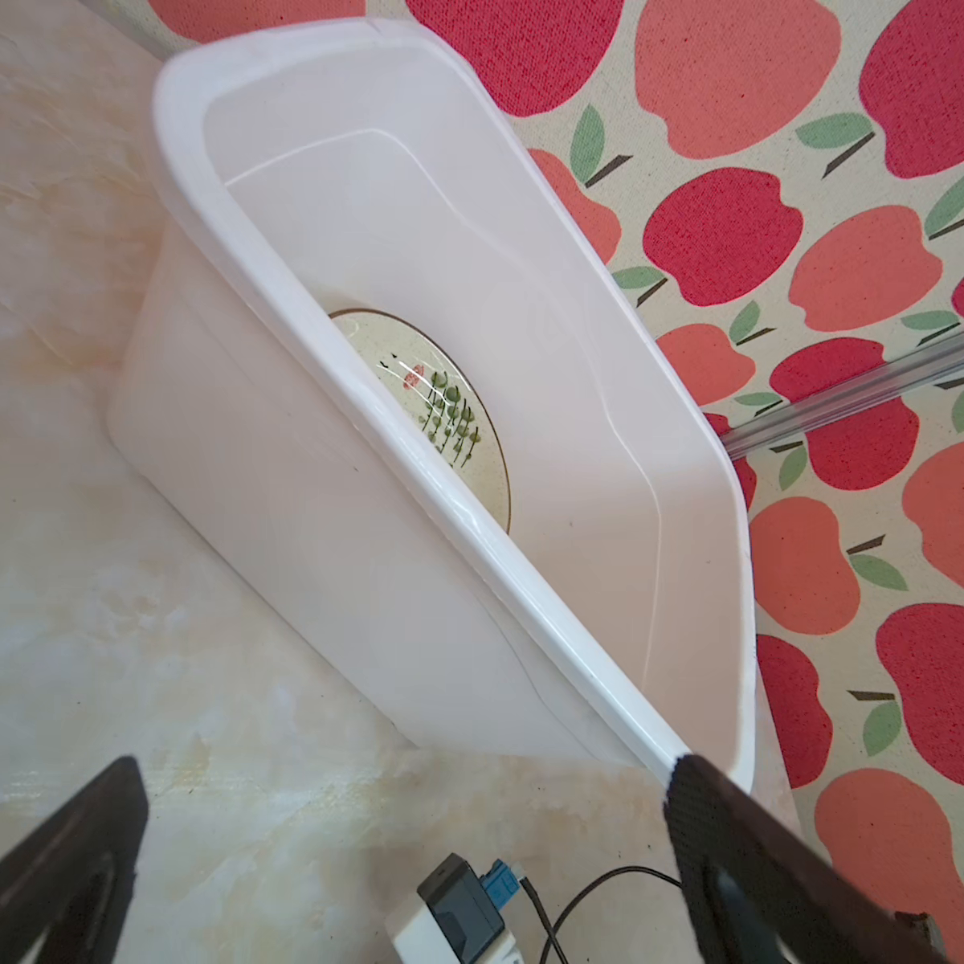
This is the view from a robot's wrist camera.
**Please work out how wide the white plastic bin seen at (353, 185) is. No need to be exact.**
Best guess: 283 mm.

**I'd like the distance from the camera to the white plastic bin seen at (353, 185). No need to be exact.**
324 mm.

